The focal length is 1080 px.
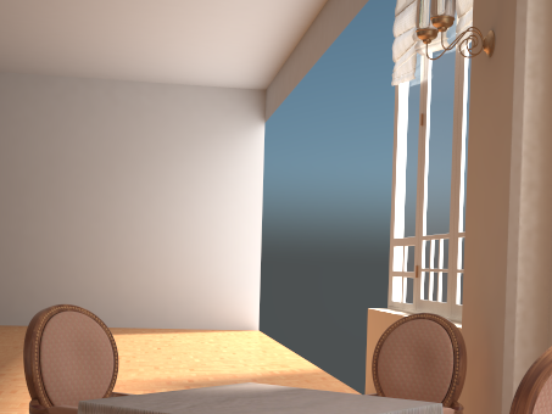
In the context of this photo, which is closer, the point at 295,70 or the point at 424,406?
the point at 424,406

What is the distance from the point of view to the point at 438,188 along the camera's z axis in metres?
6.69

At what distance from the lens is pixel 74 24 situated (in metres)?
14.0

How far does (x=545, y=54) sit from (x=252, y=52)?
38.0ft

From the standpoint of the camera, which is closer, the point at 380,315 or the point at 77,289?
the point at 380,315

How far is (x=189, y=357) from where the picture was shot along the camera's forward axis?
1252cm

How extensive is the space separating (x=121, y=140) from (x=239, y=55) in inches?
134

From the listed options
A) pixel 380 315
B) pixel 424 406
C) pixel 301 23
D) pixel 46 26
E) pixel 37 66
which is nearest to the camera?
pixel 424 406

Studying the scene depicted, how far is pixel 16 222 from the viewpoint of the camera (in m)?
17.7

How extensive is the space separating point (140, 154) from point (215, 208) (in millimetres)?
1477

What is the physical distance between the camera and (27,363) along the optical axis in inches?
143

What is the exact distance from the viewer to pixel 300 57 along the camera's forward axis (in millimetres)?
14080

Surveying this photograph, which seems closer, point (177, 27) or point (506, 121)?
point (506, 121)

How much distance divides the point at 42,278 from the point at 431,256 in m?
11.9

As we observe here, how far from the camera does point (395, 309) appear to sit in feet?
25.1

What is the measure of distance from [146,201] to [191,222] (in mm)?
793

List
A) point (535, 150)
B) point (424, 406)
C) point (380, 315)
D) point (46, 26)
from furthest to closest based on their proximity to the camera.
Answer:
point (46, 26), point (380, 315), point (535, 150), point (424, 406)

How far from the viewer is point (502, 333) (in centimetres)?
376

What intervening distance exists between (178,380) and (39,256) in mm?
8237

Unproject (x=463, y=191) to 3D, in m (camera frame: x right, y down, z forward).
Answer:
(1.07, -0.09, 6.13)

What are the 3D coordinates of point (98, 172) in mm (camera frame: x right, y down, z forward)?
(-2841, -538, 17861)

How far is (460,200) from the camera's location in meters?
6.16

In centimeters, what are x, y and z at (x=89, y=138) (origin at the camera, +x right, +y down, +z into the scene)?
(-297, -108, 1788)
